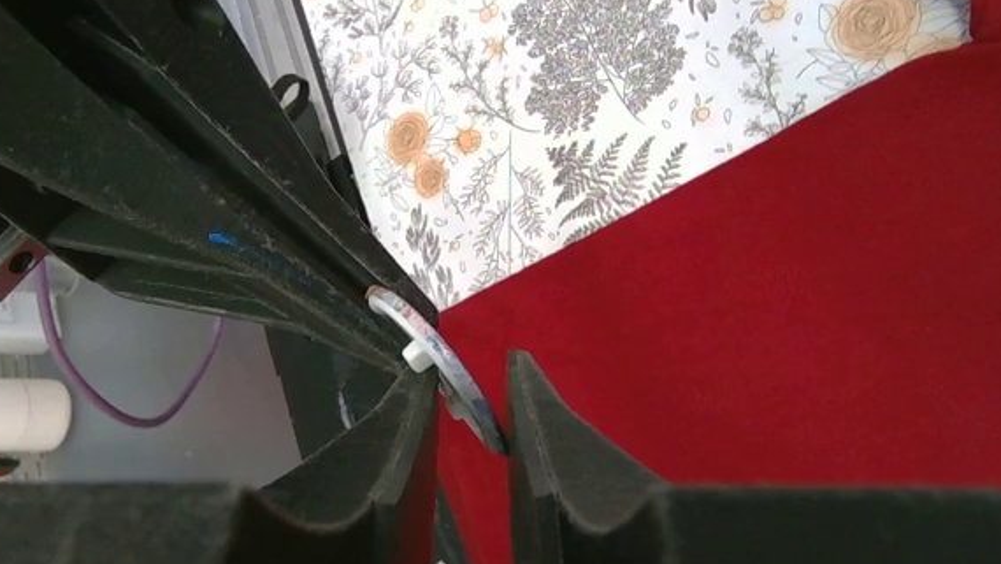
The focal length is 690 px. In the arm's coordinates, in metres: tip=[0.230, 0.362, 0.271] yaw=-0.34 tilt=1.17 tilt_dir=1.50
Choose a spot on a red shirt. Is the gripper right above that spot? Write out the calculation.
Red shirt: pixel (817, 315)
Going straight down, the gripper lands at: (742, 405)
Offset right in the picture ≈ 0.040 m
Offset up in the picture ≈ 0.044 m
Picture right, in the arm's axes = (cos(yaw), sin(yaw)) = (cos(-0.34), sin(-0.34)) = (0.943, -0.333)
Picture up, in the arm's axes = (-sin(yaw), cos(yaw)) = (0.333, 0.943)
Move = offset right · picture right + offset up · picture up = 0.040 · (0.943, -0.333) + 0.044 · (0.333, 0.943) = (0.052, 0.028) m
Target = tip + move = (0.230, 0.362) + (0.052, 0.028) = (0.282, 0.390) m
Length of the move = √(0.052² + 0.028²) = 0.059 m
Lined up (within 0.02 m)? 0.059 ≥ 0.02, so no
